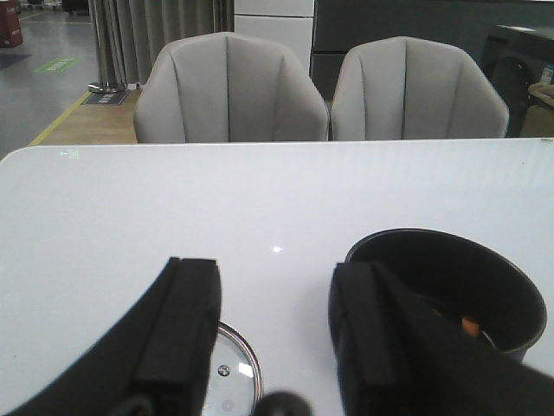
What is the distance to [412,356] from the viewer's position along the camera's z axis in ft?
0.26

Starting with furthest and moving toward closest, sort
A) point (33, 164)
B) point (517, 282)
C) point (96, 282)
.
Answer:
point (33, 164), point (96, 282), point (517, 282)

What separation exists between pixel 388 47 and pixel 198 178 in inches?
29.18

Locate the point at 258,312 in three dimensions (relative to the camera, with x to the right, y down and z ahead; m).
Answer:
(-0.021, 0.135, 0.463)

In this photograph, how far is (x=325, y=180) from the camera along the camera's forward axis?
758 millimetres

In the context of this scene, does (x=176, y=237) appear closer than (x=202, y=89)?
Yes

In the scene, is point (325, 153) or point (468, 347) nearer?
point (468, 347)

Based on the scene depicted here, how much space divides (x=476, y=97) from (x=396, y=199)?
0.62 m

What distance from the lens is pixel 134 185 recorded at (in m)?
0.72

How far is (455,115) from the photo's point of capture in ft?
3.88

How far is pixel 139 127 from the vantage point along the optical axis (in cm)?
101.4

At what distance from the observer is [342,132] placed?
3.643 feet

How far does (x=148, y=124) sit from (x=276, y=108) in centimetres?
33.4

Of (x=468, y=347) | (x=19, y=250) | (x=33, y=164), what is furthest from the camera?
(x=33, y=164)

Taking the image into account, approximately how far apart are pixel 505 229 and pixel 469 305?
0.815ft

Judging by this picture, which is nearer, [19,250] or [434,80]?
[19,250]

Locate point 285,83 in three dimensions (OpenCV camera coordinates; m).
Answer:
(0.020, -0.276, 1.115)

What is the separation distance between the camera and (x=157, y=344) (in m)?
0.08

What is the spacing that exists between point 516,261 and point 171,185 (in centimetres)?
52.8

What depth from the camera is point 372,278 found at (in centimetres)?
10.5

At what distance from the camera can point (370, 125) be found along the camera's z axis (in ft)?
3.92

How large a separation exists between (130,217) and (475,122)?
37.12 inches

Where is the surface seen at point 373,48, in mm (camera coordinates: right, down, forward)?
(268, -393, 1193)
